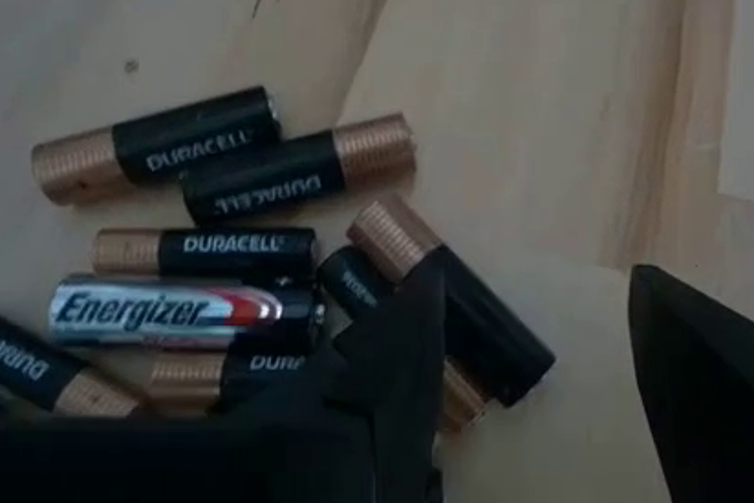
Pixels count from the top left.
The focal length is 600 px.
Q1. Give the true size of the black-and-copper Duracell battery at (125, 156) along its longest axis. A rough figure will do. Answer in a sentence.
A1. It comes to about 2 inches.

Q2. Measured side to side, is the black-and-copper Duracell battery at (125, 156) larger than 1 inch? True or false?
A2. false

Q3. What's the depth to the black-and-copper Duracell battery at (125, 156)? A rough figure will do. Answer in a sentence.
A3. It's 5 inches away.

